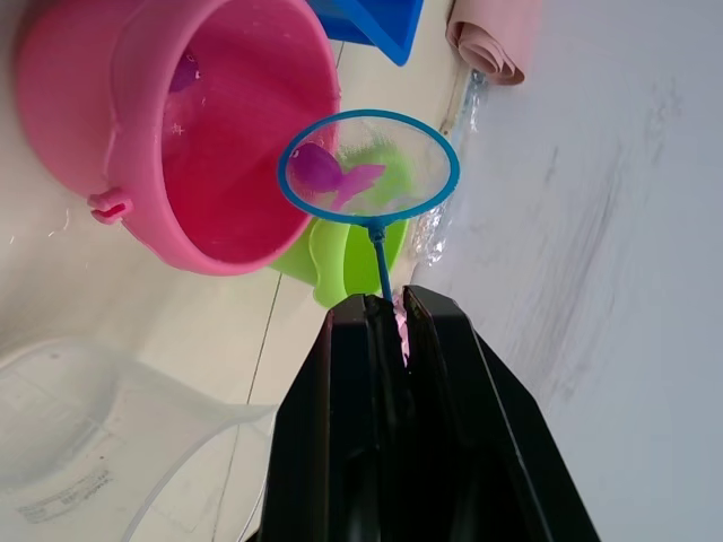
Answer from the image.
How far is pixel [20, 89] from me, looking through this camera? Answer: 16.1 cm
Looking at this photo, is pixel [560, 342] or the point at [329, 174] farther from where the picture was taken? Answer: Pixel [560, 342]
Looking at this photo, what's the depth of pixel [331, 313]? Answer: 8.0 cm
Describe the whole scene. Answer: A black gripper holds the handle of a small blue-rimmed net with a purple fish-shaped toy in it. Around it on a pale surface are a pink bucket with something purple inside, a bright green container, part of a blue container and a large clear plastic container. A rolled pink sheet and some clear crinkled plastic are near a whitish surface on the right.
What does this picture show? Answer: A black gripper is holding a small blue net with a purple fish-shaped toy in it, next to a pink bucket and other plastic containers.
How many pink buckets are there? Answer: One
